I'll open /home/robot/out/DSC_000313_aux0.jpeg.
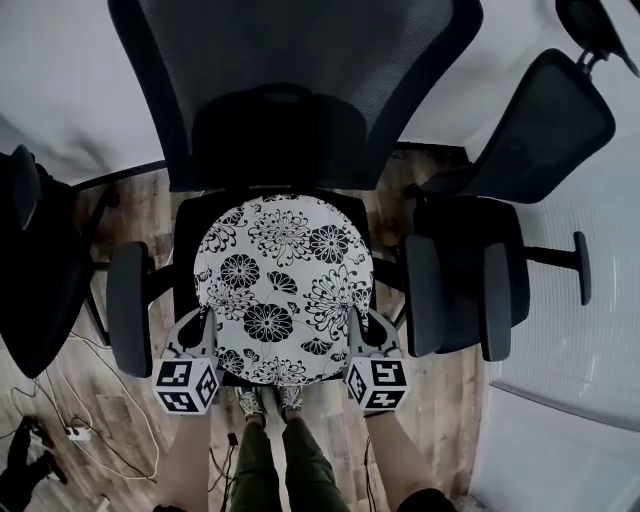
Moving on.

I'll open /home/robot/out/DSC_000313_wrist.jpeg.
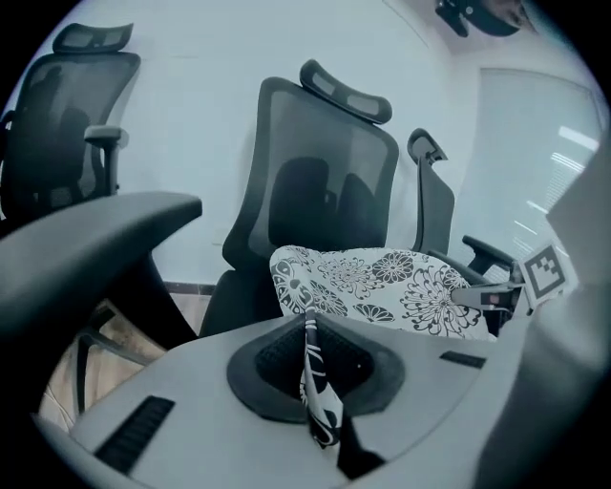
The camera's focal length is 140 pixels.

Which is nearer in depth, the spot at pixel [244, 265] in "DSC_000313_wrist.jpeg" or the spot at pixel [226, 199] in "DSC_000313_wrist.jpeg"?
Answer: the spot at pixel [244, 265] in "DSC_000313_wrist.jpeg"
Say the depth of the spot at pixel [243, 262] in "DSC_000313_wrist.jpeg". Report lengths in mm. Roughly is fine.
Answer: 347 millimetres
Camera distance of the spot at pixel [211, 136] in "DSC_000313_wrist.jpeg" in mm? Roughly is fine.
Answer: 386 millimetres
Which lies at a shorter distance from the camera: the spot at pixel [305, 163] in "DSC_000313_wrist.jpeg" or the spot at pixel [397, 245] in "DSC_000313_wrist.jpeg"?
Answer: the spot at pixel [305, 163] in "DSC_000313_wrist.jpeg"
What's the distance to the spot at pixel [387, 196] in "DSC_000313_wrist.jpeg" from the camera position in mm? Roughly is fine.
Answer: 450 millimetres
